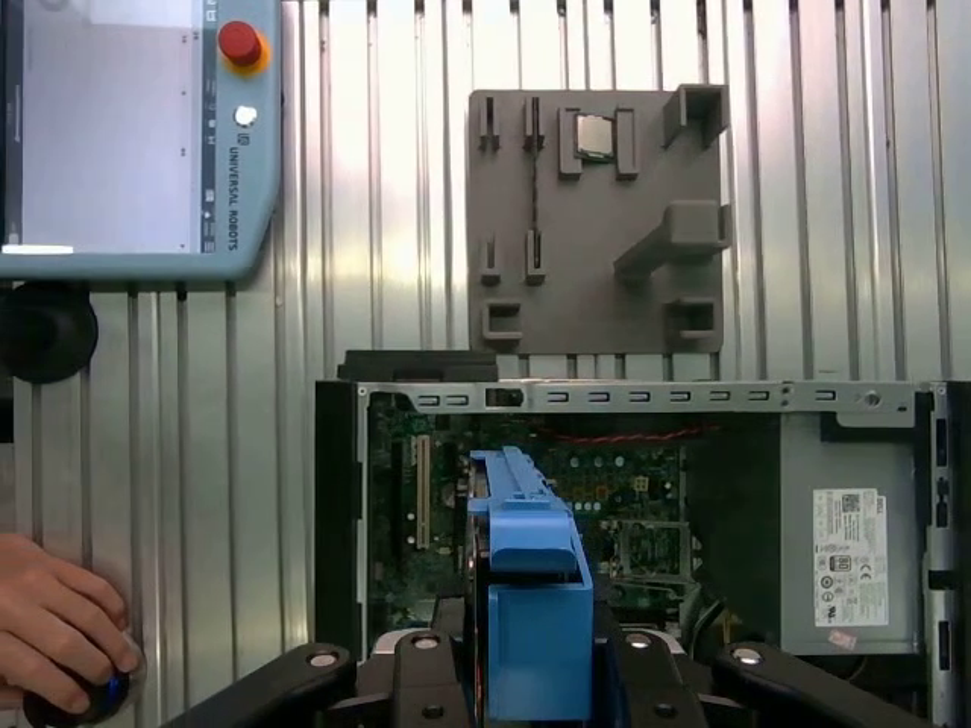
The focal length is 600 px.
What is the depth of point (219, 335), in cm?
49.1
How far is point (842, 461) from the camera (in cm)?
33.9
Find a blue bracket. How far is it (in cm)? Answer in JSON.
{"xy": [540, 590], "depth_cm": 12.2}
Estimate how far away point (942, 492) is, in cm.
32.9
